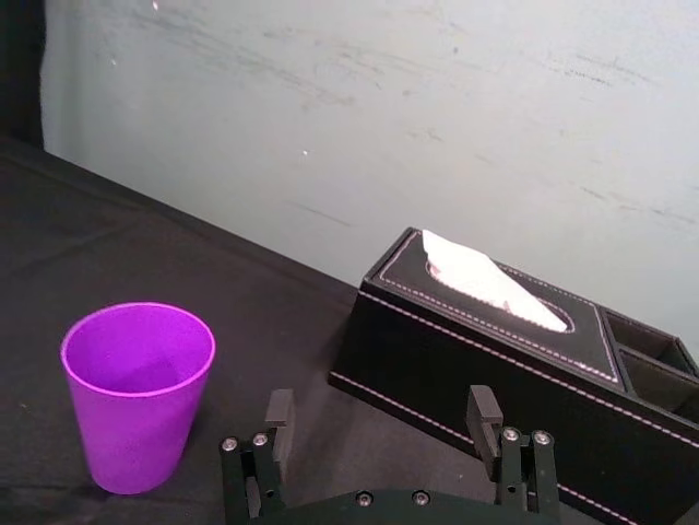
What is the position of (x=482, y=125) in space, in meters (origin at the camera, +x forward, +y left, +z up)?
(0.586, -0.175, 0.197)

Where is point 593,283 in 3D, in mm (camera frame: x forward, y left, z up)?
(610, -342, -21)

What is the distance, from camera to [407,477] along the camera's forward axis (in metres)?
0.273

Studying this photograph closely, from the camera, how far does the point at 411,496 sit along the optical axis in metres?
0.119

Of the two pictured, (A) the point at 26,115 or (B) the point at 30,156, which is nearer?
(B) the point at 30,156

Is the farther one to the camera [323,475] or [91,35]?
[91,35]

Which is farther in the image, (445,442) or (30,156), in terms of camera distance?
(30,156)

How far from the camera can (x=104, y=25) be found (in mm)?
736

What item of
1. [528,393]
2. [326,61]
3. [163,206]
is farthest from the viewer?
[326,61]

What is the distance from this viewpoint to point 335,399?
0.313 metres

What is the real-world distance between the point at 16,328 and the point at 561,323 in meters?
0.373

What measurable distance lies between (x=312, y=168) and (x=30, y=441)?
0.549 meters

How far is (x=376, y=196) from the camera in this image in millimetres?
679

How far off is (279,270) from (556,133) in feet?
1.316

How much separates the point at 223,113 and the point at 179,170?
150 millimetres

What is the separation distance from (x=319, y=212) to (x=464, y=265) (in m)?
0.446

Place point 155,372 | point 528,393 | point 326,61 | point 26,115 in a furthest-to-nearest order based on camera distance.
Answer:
point 26,115
point 326,61
point 528,393
point 155,372

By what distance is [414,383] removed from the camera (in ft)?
0.970

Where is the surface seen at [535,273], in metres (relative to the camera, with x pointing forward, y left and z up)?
(0.634, -0.268, -0.007)

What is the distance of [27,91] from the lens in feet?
2.289

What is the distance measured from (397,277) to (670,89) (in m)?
0.453

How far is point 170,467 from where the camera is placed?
22.4 cm

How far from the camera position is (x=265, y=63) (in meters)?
0.664
